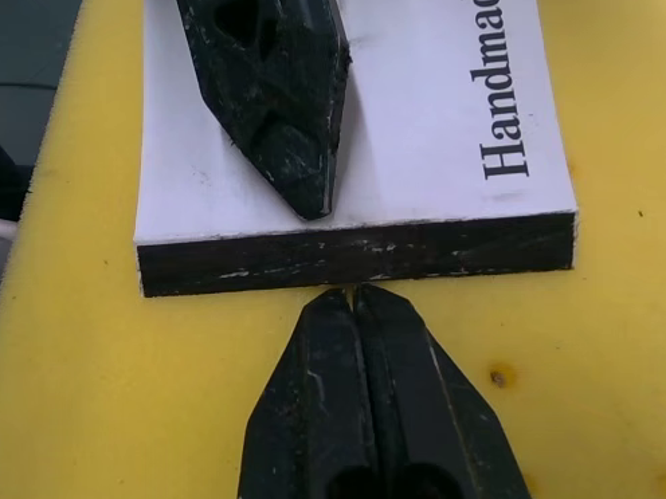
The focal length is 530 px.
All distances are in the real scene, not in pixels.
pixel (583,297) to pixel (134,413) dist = 0.086 metres.
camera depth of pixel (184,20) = 0.094 metres.
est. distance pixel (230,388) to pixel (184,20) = 0.068 metres.
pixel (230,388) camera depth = 0.094 metres.
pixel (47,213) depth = 0.107 metres.
